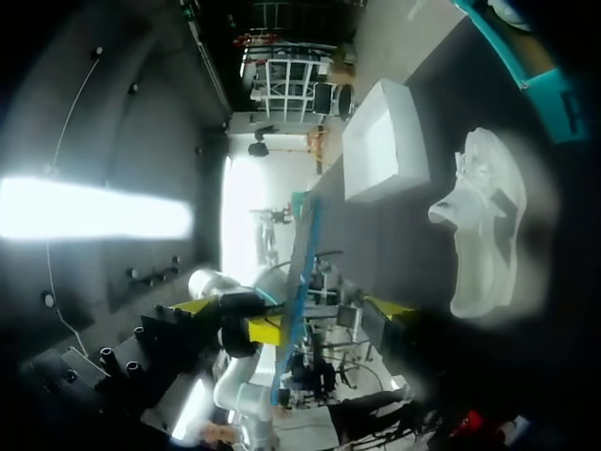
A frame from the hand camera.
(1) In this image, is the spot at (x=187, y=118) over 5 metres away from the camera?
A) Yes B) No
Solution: B)
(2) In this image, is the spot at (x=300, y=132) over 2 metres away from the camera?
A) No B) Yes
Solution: B)
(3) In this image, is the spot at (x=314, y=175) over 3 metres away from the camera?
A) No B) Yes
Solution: B)
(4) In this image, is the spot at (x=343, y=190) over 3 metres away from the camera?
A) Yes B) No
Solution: B)
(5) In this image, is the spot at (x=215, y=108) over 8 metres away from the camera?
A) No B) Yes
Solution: A)
